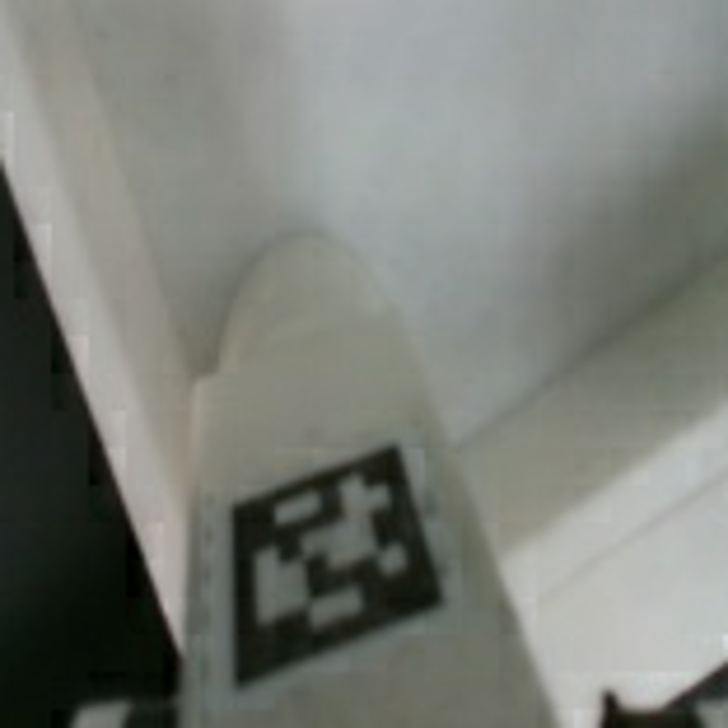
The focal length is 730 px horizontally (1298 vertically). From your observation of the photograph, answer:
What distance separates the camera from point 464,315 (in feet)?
0.449

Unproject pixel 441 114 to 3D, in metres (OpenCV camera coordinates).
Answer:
(0.013, -0.025, 0.129)

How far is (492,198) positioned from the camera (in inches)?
5.22

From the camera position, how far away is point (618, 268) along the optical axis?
0.137 m

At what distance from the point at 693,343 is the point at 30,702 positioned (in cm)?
13.2

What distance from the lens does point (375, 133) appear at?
128mm

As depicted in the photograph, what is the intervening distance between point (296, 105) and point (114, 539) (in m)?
0.059

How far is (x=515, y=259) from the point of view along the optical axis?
0.135m

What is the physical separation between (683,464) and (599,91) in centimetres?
3.9

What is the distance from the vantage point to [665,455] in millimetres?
117

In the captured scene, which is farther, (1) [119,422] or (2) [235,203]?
(2) [235,203]

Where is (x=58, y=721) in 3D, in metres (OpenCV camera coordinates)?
(-0.062, 0.041, 0.150)

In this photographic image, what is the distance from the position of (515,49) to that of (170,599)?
0.077 m

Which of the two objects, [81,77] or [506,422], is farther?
[506,422]

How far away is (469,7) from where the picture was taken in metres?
0.125

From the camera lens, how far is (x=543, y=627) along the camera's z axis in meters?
0.121

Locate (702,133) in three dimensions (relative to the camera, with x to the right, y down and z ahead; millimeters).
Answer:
(61, -23, 133)

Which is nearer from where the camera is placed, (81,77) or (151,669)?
(81,77)

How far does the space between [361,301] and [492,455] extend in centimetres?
3.0

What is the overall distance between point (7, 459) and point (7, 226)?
26mm

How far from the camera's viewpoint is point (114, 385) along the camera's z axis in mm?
107
